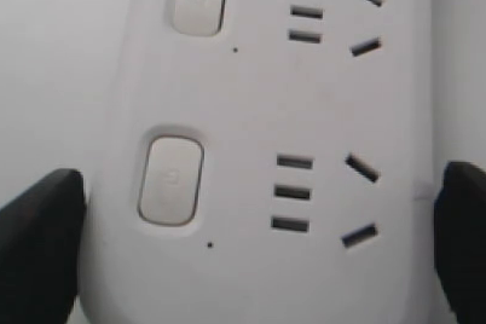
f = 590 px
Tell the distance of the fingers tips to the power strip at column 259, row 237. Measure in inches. 0.5 inches
